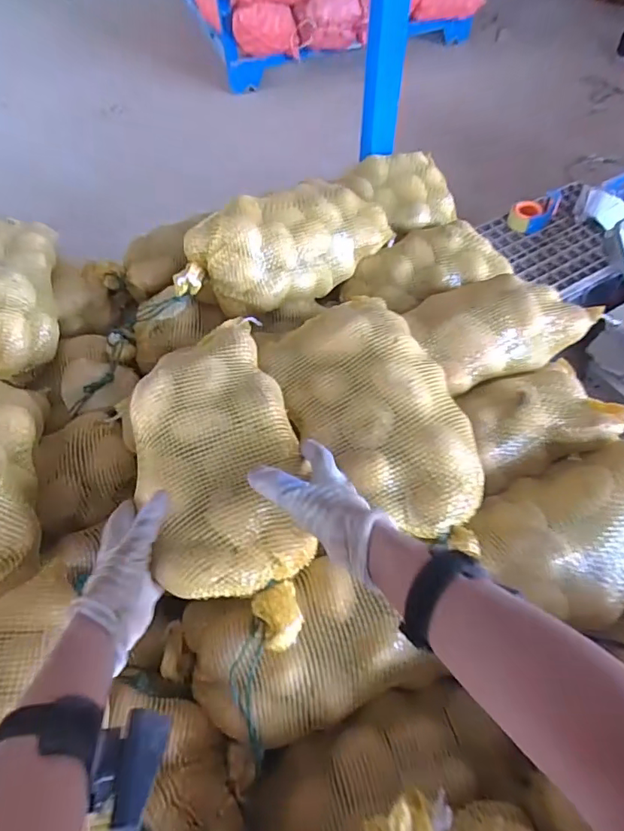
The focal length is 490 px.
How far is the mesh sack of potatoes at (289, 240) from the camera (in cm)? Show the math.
Endpoints: (184, 238), (392, 238)
Real span: about 31.8 cm
Span in pixels = 392 - 184 = 208 px
Depth = focal length * real span / span in pixels = 490 * 31.8 / 208 = 74.9 cm
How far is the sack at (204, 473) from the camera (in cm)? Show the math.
Endpoints: (218, 325), (277, 650)
Real span: about 35.7 cm
Span in pixels = sqrt((277 - 218)^2 + (650 - 325)^2) = 330 px
Depth = focal length * real span / span in pixels = 490 * 35.7 / 330 = 53.0 cm
